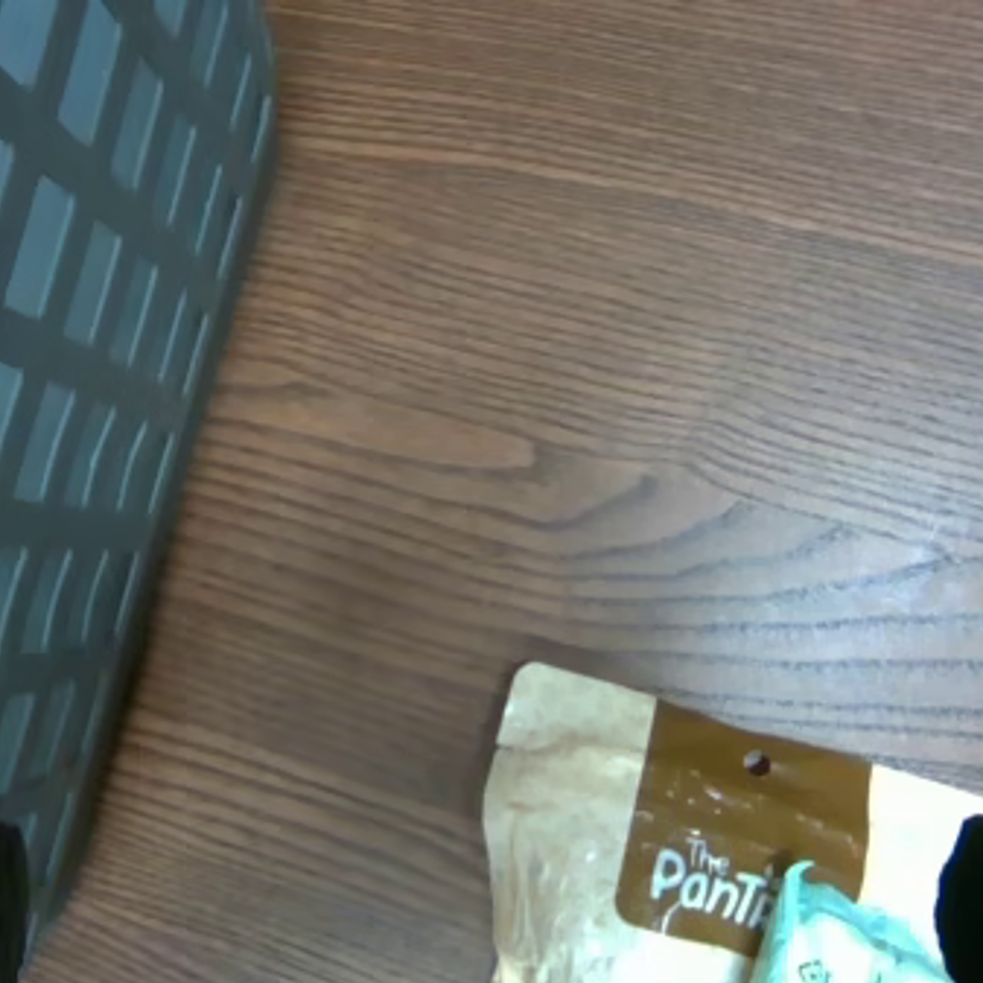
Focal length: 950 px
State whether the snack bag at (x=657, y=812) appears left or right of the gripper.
right

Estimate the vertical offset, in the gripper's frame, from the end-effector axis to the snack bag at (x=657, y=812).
123mm down

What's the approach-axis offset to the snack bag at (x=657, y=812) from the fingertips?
roughly 140mm

